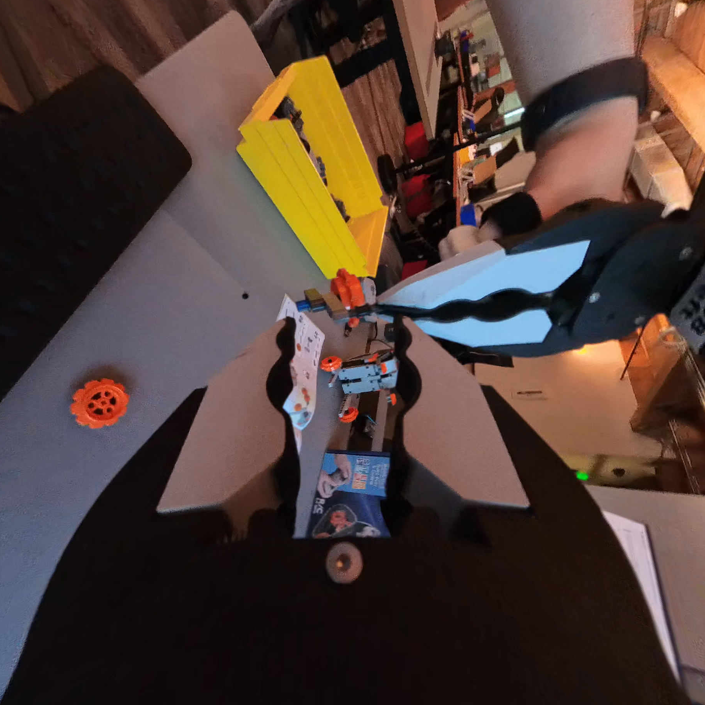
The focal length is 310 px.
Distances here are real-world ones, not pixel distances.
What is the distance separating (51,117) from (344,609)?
366 millimetres

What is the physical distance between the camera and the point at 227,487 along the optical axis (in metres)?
0.066

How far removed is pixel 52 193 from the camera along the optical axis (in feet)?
0.749

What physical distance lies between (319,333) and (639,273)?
465mm

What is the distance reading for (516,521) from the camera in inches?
2.39

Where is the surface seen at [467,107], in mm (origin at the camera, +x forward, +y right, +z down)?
(4562, 1697, -3618)

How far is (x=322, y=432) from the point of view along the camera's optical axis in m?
0.562

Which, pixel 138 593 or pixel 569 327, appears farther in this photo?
pixel 569 327

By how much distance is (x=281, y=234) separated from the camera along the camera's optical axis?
19.71 inches

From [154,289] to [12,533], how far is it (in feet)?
0.702

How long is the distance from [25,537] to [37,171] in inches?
10.31

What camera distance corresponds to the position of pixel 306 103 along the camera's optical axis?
0.523 meters

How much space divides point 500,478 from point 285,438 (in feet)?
0.161

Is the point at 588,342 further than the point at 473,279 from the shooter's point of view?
Yes

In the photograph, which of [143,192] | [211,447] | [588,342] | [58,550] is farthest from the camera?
[143,192]

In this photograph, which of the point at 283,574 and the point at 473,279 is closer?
the point at 283,574

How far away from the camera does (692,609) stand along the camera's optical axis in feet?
9.729

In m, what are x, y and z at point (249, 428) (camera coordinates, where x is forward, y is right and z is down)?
(0.079, -0.026, 0.019)

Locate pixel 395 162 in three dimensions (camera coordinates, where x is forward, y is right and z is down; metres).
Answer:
(3.598, 0.497, -2.208)

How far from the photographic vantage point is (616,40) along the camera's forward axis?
0.180m

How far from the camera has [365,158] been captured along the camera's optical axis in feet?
1.938

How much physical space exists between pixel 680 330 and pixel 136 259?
0.413m

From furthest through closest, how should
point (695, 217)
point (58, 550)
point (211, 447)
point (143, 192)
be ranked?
point (143, 192), point (58, 550), point (695, 217), point (211, 447)
